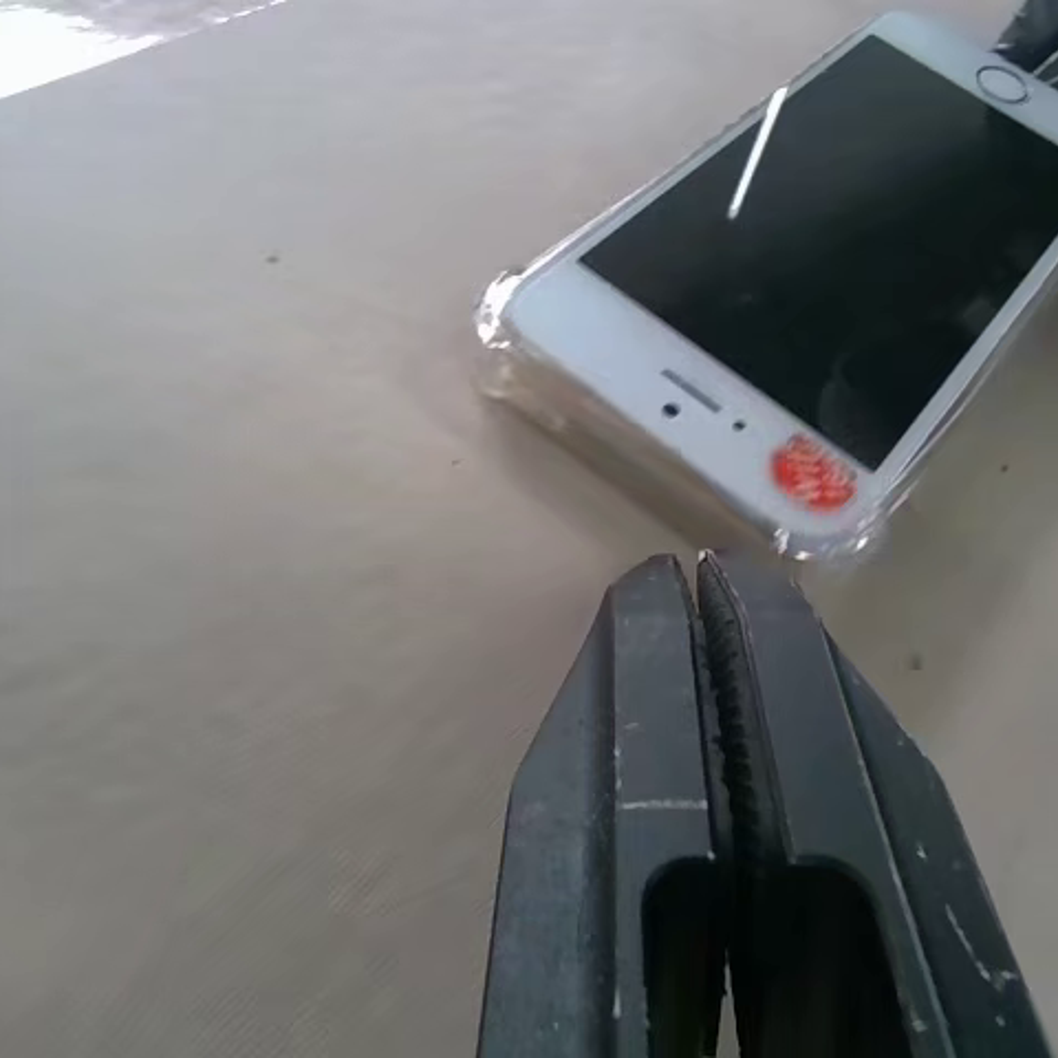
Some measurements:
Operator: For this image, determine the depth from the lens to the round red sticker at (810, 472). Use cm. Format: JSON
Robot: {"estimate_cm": 11.4}
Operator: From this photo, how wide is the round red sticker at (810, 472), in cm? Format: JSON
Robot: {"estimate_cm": 1.1}
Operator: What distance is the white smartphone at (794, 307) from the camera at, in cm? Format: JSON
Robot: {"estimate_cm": 12.7}
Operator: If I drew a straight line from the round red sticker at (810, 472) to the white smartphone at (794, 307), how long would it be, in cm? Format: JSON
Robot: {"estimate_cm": 2.8}
